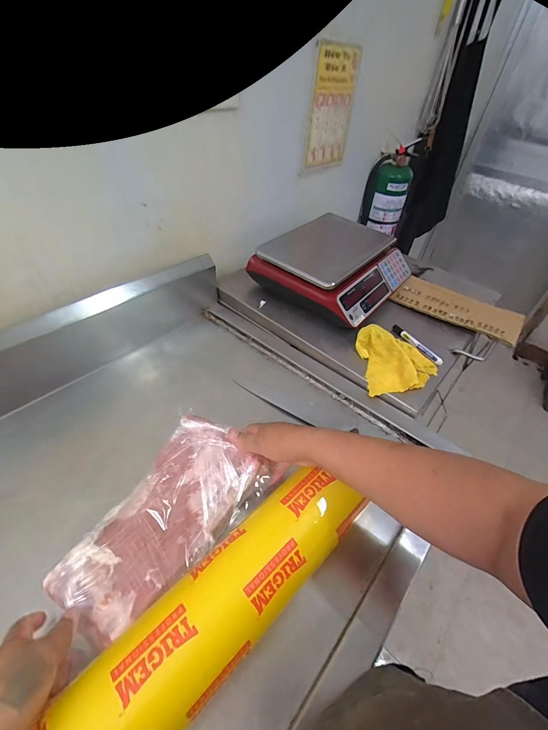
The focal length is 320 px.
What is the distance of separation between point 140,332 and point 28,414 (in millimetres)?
254

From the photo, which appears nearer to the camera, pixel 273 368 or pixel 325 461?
pixel 325 461

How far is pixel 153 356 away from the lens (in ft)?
2.47

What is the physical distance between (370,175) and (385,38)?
14.44 inches

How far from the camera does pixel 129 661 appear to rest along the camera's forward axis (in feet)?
0.99

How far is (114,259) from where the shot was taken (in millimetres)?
652

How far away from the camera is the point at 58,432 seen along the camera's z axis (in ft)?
1.88

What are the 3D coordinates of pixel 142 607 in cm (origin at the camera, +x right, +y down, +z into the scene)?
(-14.9, 27.6, 36.1)

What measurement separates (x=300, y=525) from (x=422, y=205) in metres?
1.68

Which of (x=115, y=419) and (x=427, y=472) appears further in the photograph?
(x=115, y=419)

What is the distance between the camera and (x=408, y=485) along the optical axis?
0.34 meters

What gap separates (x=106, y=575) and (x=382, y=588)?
35.3 cm

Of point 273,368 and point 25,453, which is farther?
point 273,368

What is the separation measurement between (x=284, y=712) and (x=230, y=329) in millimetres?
672

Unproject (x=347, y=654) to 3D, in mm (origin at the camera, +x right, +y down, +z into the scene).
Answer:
(85, 337, 370)

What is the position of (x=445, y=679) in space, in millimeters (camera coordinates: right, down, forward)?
(554, 1019, 1028)

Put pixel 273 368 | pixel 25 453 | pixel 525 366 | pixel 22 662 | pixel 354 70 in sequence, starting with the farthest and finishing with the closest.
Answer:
pixel 525 366, pixel 354 70, pixel 273 368, pixel 25 453, pixel 22 662

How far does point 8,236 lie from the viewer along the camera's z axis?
1.647 feet

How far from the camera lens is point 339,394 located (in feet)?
2.15

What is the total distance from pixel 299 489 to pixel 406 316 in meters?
0.58

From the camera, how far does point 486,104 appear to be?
159.3cm

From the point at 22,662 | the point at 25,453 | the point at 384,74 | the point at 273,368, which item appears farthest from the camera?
the point at 384,74

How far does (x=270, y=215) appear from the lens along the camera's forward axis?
916 millimetres
